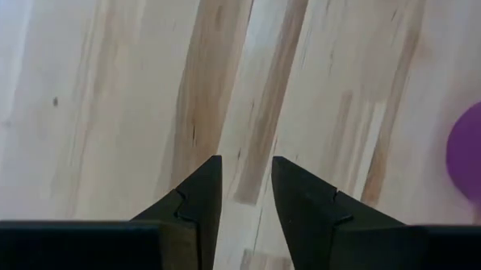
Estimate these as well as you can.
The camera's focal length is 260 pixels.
1. Report the distance the purple bowl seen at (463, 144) lies ahead of the fingertips along the gripper's heading. In centimetres, please. A rough figure will do. Answer in a sentence.
The approach depth from the fingertips to the purple bowl is about 10 cm.
2. Do I correct left or right to get aligned with the purple bowl? Answer in a sentence.
Compared with the jaws, the purple bowl is off to the right.
